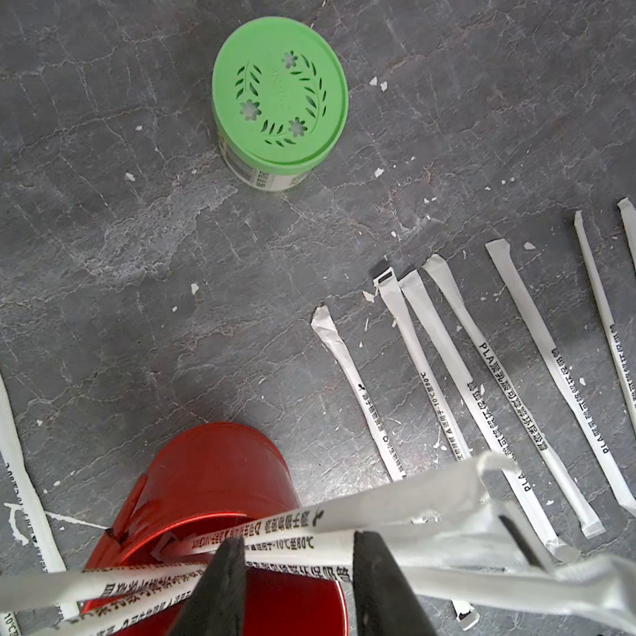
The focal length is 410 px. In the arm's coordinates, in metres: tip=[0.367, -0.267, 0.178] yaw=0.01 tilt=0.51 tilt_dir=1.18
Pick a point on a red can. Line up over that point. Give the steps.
Red can: pixel (224, 470)
Spot straight below the gripper: (246, 423)
Gap right in the picture ≈ -0.015 m
Gap up in the picture ≈ -0.006 m
Picture right, in the arm's axes = (cos(yaw), sin(yaw)) = (cos(0.01), sin(0.01)) = (1.000, 0.010)
Picture up, in the arm's axes = (-sin(yaw), cos(yaw)) = (-0.010, 1.000)
Move = gap right × picture right + gap up × picture up = -0.015 × (1.000, 0.010) + (-0.006) × (-0.010, 1.000) = (-0.015, -0.006) m
Target = tip + move = (0.367, -0.267) + (-0.015, -0.006) = (0.352, -0.273) m
Distance to move = √((-0.015)² + (-0.006)²) = 0.016 m
Lined up already (within 0.02 m)? 0.016 < 0.02, so yes
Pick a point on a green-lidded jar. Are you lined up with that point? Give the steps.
Green-lidded jar: pixel (280, 105)
Spot straight below the gripper: (246, 423)
Gap right in the picture ≈ 0.014 m
Gap up in the picture ≈ 0.155 m
Picture right, in the arm's axes = (cos(yaw), sin(yaw)) = (cos(0.01), sin(0.01)) = (1.000, 0.010)
Picture up, in the arm's axes = (-sin(yaw), cos(yaw)) = (-0.010, 1.000)
Move = gap right × picture right + gap up × picture up = 0.014 × (1.000, 0.010) + 0.155 × (-0.010, 1.000) = (0.012, 0.155) m
Target = tip + move = (0.367, -0.267) + (0.012, 0.155) = (0.379, -0.112) m
Distance to move = √(0.012² + 0.155²) = 0.155 m
Lined up (within 0.02 m)? 0.155 ≥ 0.02, so no
